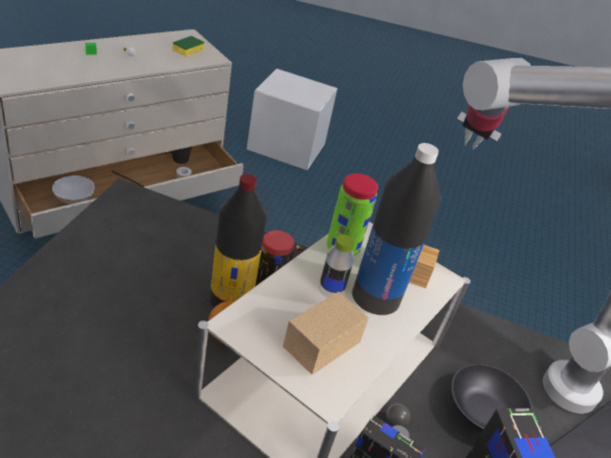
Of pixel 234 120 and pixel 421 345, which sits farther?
pixel 234 120

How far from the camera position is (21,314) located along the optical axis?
46.56 inches

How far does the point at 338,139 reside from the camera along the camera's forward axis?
10.245ft

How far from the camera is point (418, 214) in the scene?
0.935m

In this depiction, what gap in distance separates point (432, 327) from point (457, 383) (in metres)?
0.163

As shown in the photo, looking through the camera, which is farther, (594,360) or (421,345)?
(421,345)

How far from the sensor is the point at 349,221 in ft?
3.657

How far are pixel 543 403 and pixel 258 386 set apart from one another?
56.6cm

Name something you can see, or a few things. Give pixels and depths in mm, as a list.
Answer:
- bottle [238,243]: 1147 mm

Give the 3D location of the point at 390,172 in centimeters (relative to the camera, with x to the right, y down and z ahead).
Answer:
(40.5, -26.9, 297.9)

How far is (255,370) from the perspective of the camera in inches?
46.07

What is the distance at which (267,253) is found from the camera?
1267mm

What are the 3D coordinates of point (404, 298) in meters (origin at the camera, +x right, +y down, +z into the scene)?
(0.176, 0.123, 1.118)

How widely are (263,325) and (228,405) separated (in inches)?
7.53

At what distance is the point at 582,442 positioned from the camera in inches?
45.96

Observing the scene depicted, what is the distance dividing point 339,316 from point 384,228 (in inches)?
6.01

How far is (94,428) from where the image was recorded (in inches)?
40.62
